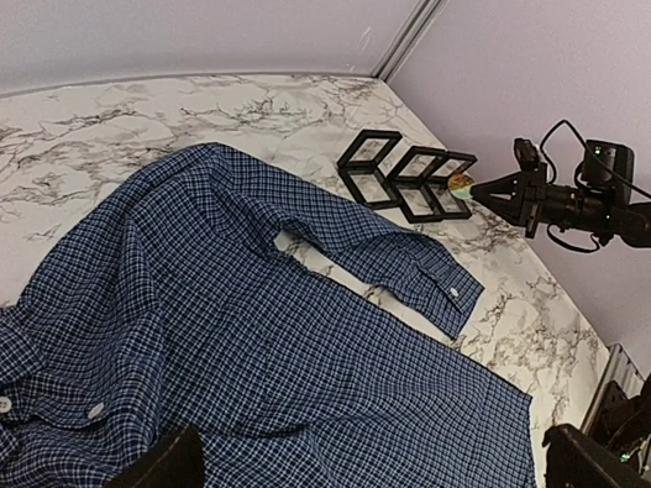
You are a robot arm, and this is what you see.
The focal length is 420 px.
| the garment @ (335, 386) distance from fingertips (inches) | 10.5 |
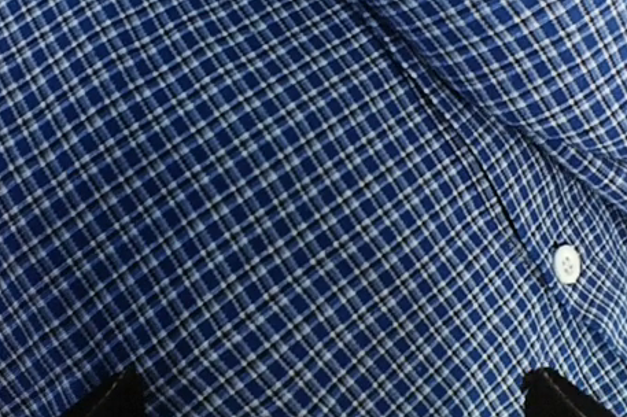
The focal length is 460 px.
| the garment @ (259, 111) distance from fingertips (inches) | 2.8 |
